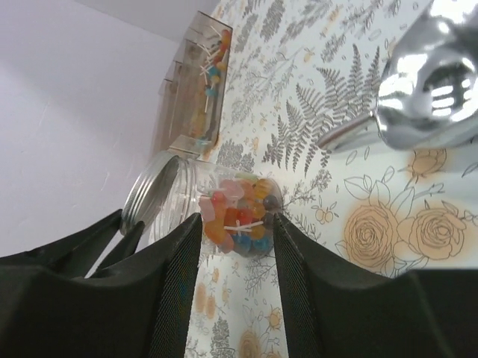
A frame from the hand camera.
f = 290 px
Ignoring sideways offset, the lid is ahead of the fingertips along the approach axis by 0.060 m.
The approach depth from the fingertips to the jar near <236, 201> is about 0.071 m.
